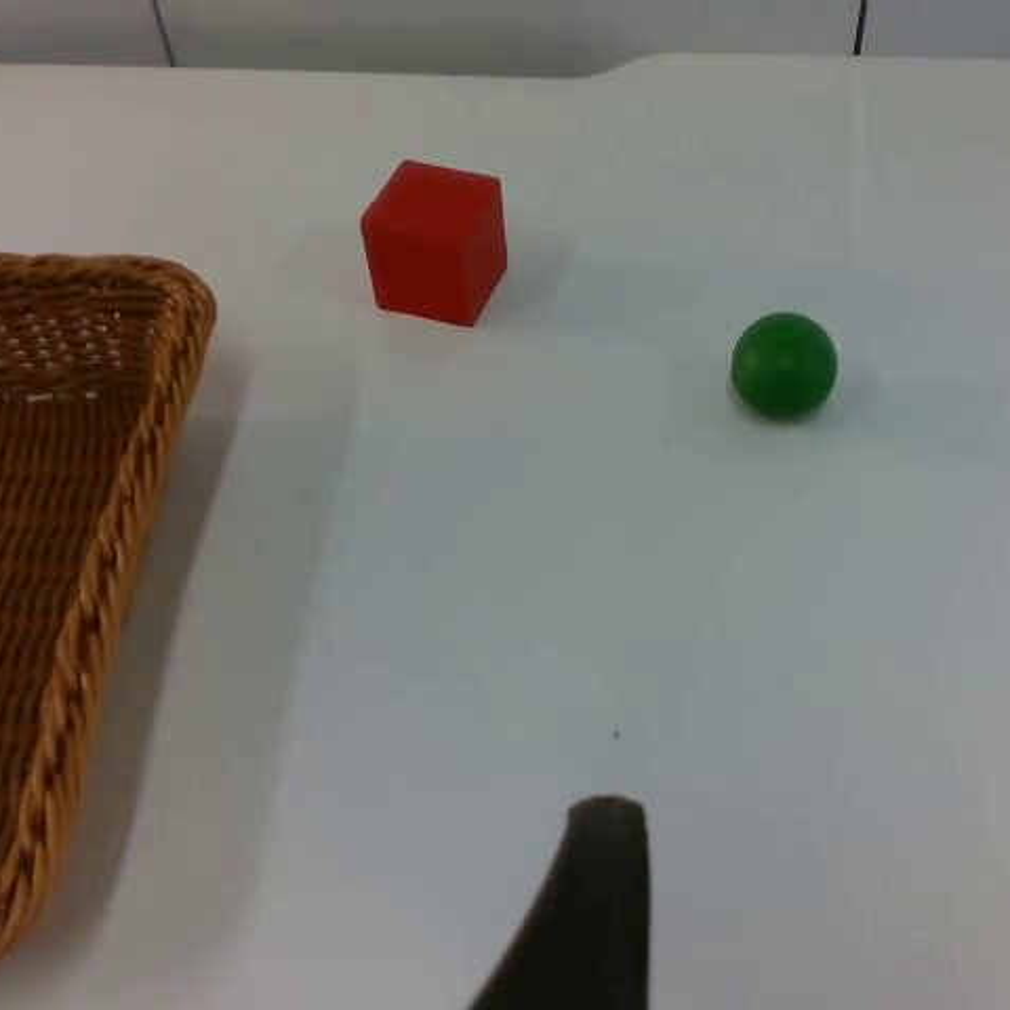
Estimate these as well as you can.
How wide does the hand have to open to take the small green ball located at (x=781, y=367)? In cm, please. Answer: About 4.2 cm
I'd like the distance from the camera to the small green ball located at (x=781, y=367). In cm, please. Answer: About 51.4 cm
